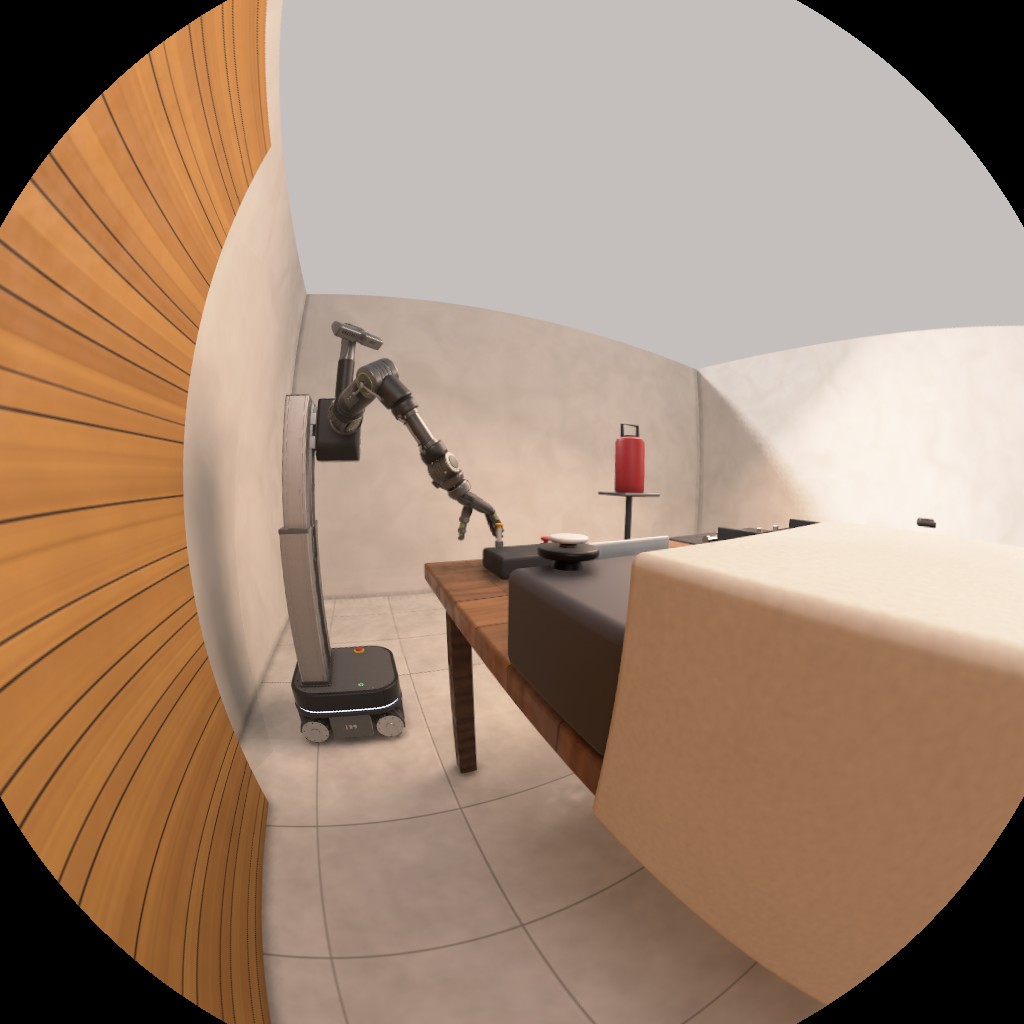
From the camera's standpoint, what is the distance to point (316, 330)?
2.34m

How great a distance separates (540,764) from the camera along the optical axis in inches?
40.48

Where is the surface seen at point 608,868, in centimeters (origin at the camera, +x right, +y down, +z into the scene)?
(25.4, 94.0, 56.4)

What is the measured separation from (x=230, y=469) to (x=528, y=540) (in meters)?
2.56

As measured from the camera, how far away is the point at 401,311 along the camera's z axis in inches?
102.90

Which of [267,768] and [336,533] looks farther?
[336,533]

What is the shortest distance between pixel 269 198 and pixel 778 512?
16.342ft

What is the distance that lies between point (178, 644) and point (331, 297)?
2941 mm

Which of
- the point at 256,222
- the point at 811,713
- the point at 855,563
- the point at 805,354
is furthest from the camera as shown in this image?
the point at 805,354

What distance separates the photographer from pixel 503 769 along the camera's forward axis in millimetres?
1002

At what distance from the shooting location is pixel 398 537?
9.227ft

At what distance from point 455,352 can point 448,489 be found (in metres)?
2.38

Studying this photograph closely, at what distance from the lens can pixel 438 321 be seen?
9.044ft

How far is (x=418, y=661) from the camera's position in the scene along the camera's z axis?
177.0 cm

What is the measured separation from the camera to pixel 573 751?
0.28 metres

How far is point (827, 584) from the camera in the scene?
9.3cm

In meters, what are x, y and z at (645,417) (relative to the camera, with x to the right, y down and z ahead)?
(1.545, -1.094, 3.791)

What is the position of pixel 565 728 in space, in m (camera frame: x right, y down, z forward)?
(0.052, 0.211, 0.297)

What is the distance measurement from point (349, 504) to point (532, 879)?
267.1 centimetres

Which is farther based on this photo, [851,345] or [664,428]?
[664,428]

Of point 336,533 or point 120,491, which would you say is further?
point 336,533

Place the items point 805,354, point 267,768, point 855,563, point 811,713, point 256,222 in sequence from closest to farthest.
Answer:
1. point 811,713
2. point 855,563
3. point 267,768
4. point 256,222
5. point 805,354

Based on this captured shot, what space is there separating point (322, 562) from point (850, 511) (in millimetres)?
4946
